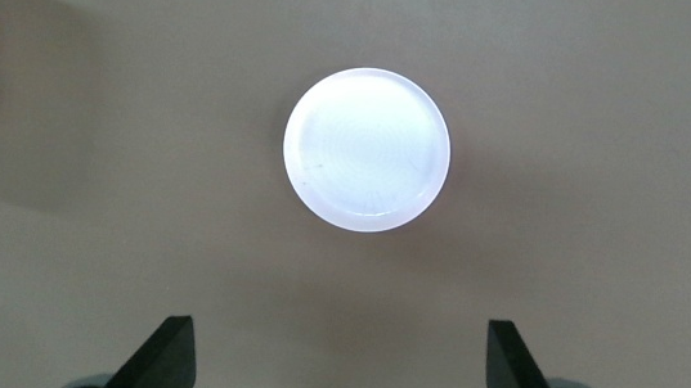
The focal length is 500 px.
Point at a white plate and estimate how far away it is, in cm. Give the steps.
Position in the image: (366, 136)
Edge pixels: (283, 149), (449, 149)
Size in pixels = 449 - 283 = 166 px
Physical size: about 18.5 cm
Distance from the camera = focal length * physical size / size in pixels = 500 * 18.5 / 166 = 55.7 cm
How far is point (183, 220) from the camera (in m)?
0.602
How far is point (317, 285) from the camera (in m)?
0.603
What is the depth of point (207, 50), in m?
0.565
